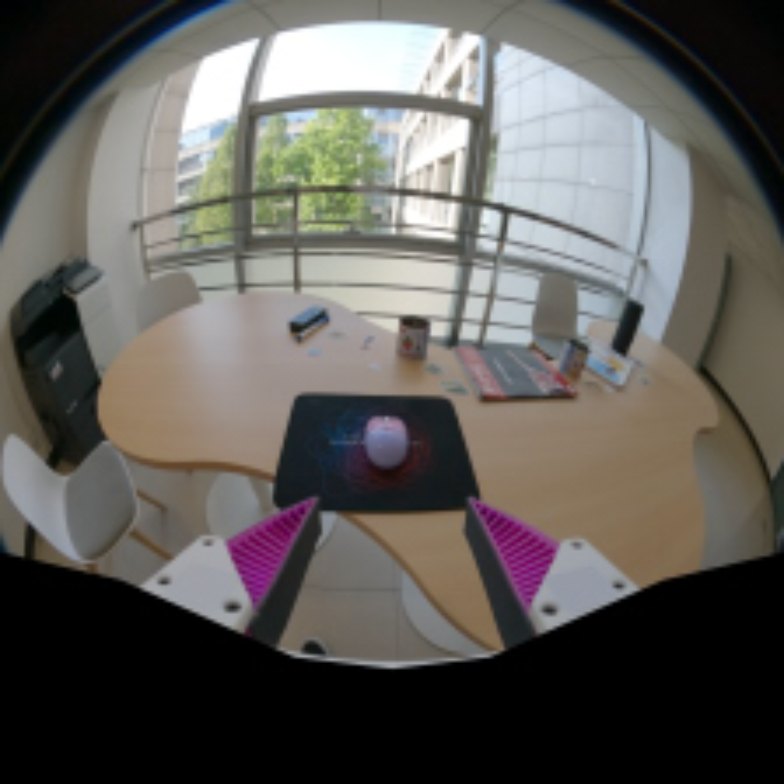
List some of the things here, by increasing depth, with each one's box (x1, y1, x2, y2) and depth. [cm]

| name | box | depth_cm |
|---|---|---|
| pink computer mouse | [364, 416, 410, 469] | 43.5 |
| black mouse pad | [273, 396, 480, 511] | 45.5 |
| mug | [396, 315, 430, 360] | 66.0 |
| black and red book | [455, 346, 578, 402] | 68.4 |
| metal can | [560, 340, 588, 385] | 68.9 |
| black cylindrical bottle | [612, 301, 644, 357] | 81.7 |
| white chair | [136, 273, 203, 332] | 110.5 |
| white chair | [206, 472, 336, 550] | 111.5 |
| white chair | [532, 273, 578, 360] | 158.8 |

